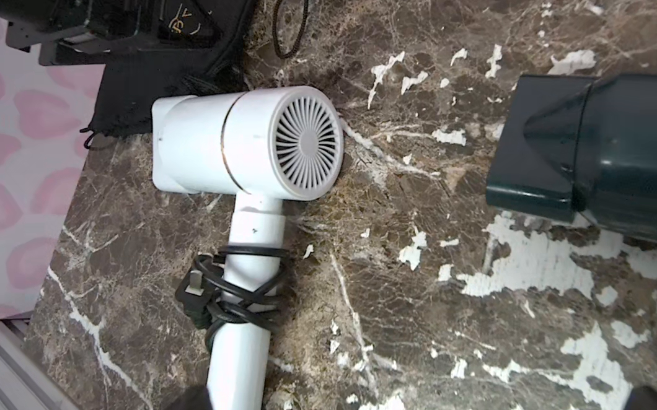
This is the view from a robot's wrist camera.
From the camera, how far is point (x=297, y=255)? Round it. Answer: Roughly 31 centimeters.
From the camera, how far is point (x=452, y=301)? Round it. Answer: Roughly 23 centimeters.
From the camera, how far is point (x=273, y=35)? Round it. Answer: Roughly 36 centimeters.
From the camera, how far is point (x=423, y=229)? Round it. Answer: Roughly 25 centimeters.
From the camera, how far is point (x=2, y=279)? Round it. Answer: Roughly 57 centimeters.
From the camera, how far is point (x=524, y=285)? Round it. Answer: Roughly 20 centimeters.
